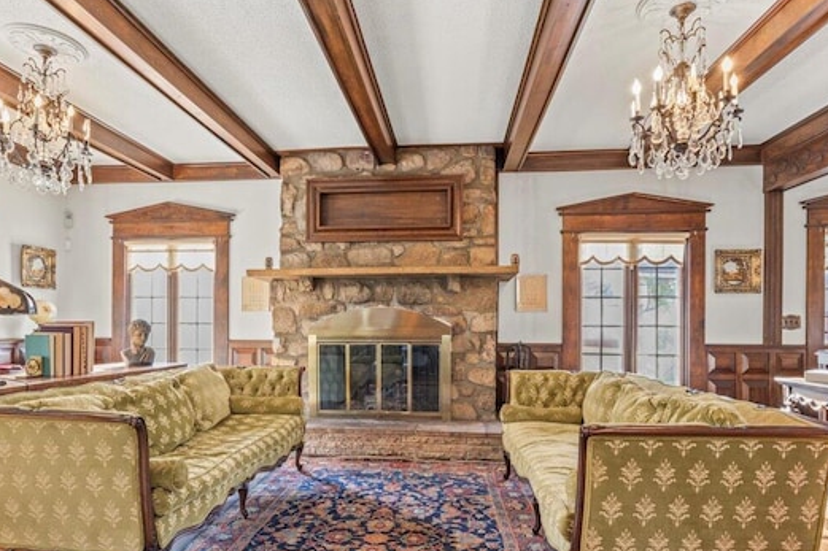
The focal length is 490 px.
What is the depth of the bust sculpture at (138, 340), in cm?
355.7
